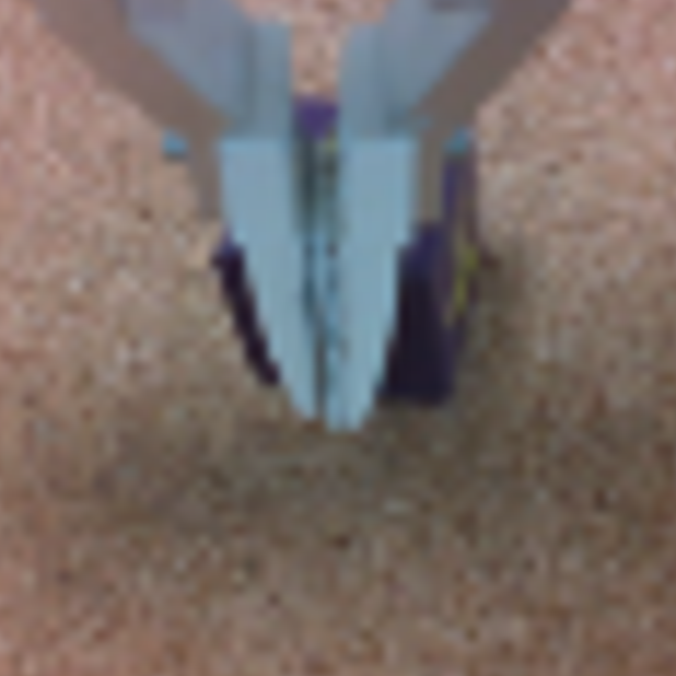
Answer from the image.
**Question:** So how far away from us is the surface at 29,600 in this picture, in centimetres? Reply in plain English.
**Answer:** The surface at 29,600 appears at a camera distance of 19.6 centimetres.

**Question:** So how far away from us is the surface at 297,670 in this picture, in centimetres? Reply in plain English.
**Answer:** The surface at 297,670 appears at a camera distance of 18.2 centimetres.

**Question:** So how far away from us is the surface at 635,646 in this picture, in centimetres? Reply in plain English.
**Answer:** The surface at 635,646 appears at a camera distance of 17.7 centimetres.

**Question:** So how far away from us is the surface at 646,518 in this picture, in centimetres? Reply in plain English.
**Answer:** The surface at 646,518 appears at a camera distance of 18.9 centimetres.

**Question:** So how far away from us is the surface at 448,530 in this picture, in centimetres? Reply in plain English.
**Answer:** The surface at 448,530 appears at a camera distance of 19.3 centimetres.

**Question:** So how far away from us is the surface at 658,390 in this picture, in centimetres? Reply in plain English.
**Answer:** The surface at 658,390 appears at a camera distance of 20.3 centimetres.

